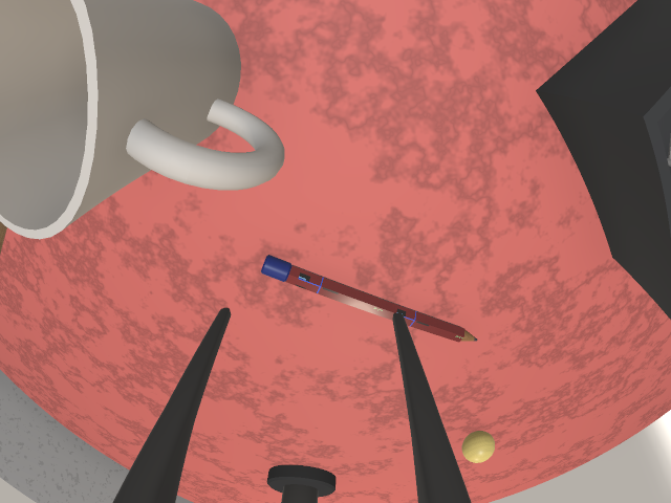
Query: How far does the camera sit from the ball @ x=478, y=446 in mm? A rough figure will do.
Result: Depth: 249 mm.
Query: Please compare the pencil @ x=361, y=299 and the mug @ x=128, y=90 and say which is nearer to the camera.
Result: The mug.
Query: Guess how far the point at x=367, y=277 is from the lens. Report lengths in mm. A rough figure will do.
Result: 177 mm, roughly.
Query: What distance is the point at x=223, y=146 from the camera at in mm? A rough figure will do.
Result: It's roughly 142 mm from the lens.
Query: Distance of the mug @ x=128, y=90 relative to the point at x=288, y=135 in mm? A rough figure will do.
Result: It's about 90 mm.
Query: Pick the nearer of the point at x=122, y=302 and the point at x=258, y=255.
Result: Going with the point at x=258, y=255.
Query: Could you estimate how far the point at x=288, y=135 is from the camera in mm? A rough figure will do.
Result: I'd estimate 139 mm.
